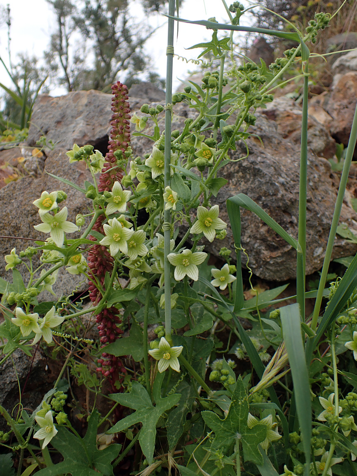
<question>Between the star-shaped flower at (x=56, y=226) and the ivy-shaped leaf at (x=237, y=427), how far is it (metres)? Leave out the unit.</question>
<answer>0.166</answer>
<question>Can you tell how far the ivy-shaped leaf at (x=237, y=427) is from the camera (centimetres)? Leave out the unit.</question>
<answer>25.0</answer>
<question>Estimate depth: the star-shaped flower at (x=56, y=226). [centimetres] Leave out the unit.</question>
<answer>26.5</answer>
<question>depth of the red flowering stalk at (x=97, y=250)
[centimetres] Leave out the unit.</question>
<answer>29.8</answer>
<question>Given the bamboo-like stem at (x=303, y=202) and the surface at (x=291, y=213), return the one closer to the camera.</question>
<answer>bamboo-like stem at (x=303, y=202)</answer>
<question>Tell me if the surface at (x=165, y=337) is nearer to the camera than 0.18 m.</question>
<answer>Nope.</answer>
